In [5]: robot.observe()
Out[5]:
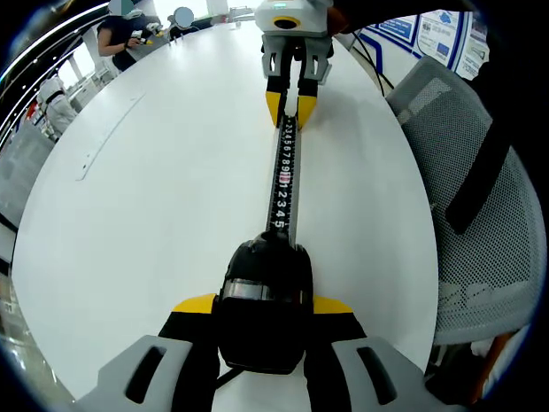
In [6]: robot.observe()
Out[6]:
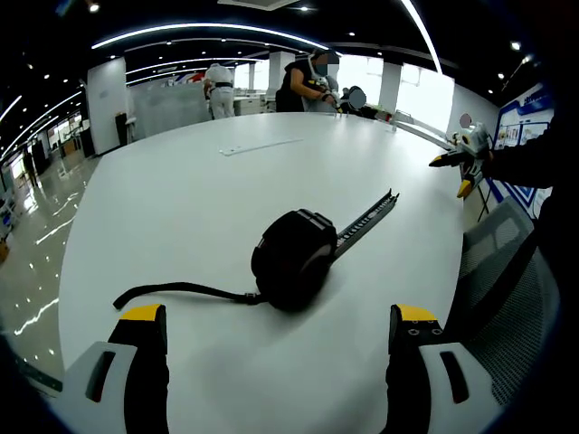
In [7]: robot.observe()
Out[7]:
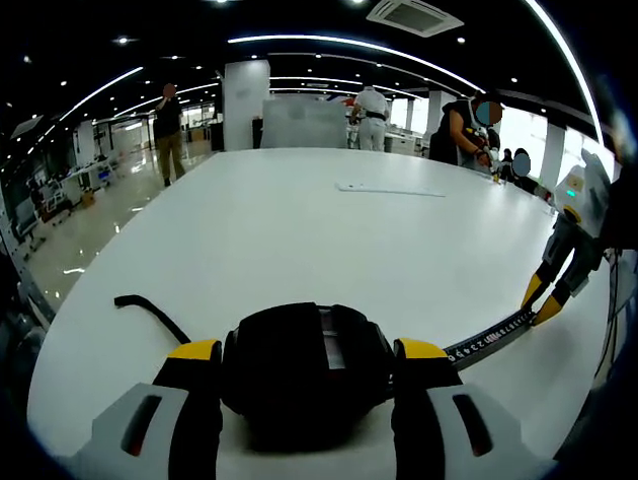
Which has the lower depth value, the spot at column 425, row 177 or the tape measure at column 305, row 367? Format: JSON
{"result": "tape measure at column 305, row 367"}
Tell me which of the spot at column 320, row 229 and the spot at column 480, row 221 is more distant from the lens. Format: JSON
{"result": "spot at column 480, row 221"}
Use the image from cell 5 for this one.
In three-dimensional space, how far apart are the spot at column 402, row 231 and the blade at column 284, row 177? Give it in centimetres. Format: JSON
{"result_cm": 15.3}
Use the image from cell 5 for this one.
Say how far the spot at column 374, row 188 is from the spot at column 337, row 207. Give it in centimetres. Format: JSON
{"result_cm": 6.0}
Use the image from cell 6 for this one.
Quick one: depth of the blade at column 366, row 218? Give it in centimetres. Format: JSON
{"result_cm": 28.8}
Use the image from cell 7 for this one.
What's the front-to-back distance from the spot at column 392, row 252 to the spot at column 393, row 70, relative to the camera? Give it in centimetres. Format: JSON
{"result_cm": 373.9}
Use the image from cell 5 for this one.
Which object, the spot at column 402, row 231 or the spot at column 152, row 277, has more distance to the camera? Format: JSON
{"result": "spot at column 402, row 231"}
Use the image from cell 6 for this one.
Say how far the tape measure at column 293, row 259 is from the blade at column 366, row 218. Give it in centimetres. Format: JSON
{"result_cm": 19.5}
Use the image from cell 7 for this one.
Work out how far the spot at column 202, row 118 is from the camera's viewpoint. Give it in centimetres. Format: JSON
{"result_cm": 442.4}
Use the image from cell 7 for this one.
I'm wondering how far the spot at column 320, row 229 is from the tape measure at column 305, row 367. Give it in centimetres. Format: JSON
{"result_cm": 25.8}
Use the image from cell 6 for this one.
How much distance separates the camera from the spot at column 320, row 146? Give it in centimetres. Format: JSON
{"result_cm": 61.6}
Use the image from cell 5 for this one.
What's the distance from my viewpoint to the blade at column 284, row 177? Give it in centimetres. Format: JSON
{"result_cm": 20.1}
